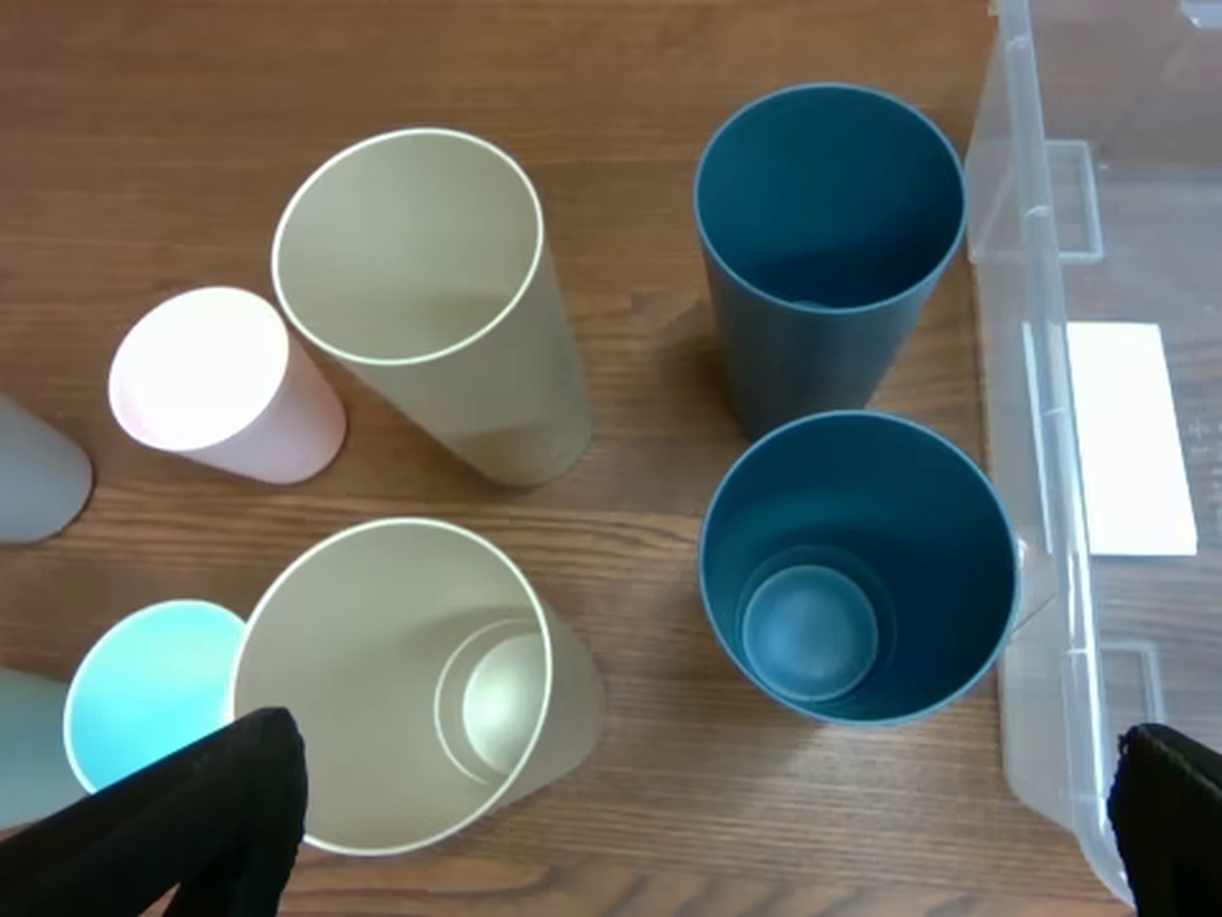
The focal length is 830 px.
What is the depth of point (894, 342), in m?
0.30
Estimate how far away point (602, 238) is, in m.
0.46
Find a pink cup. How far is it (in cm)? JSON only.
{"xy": [222, 398], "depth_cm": 36.8}
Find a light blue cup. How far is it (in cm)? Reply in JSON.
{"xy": [156, 671], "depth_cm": 33.6}
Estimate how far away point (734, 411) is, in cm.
41.8
